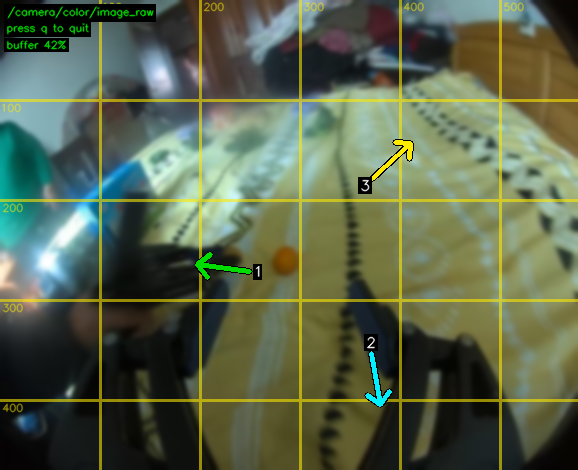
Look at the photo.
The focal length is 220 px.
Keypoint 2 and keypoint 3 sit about 56.4 cm from each other.
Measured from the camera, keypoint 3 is 47.7 cm away.
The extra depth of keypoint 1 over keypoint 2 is 9.7 cm.
